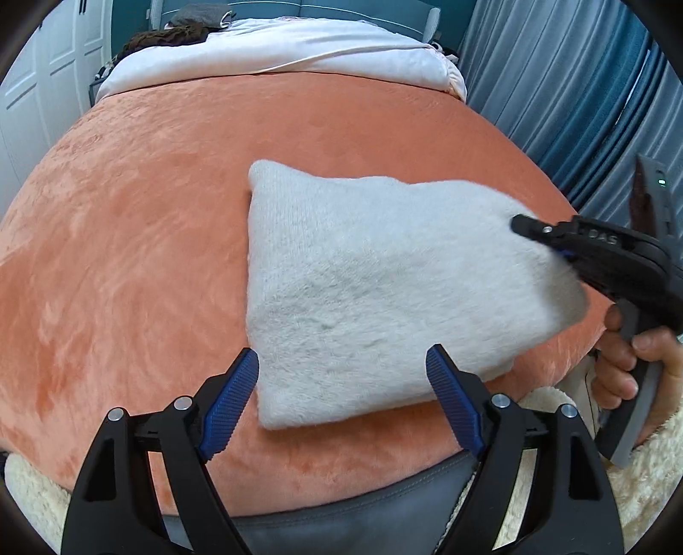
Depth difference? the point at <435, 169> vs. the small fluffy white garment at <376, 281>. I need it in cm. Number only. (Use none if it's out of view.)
26.7

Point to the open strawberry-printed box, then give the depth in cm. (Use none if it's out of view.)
none

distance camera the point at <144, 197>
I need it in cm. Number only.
26.8

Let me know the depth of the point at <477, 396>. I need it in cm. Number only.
7.6

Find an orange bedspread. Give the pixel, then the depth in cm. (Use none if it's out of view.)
<127, 255>, 21.8 cm

